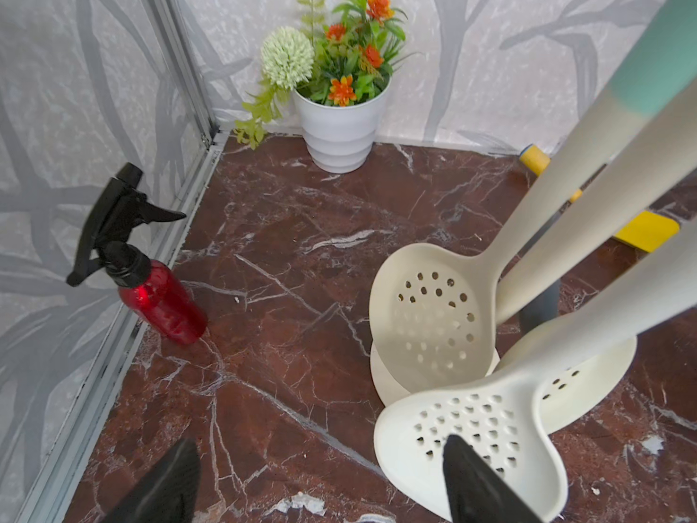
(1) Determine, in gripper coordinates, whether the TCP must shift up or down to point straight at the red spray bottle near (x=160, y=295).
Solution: Down
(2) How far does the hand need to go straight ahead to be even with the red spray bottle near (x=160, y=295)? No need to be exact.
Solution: 19 cm
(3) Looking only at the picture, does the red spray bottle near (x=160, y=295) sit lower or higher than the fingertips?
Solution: Higher
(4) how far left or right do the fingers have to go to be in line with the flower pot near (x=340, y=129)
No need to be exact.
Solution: Right 2 cm
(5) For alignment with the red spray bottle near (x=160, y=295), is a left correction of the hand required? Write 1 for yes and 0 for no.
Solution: 1
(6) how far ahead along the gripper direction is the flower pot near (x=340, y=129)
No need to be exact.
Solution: 37 cm
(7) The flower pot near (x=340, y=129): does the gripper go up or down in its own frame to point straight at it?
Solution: Up
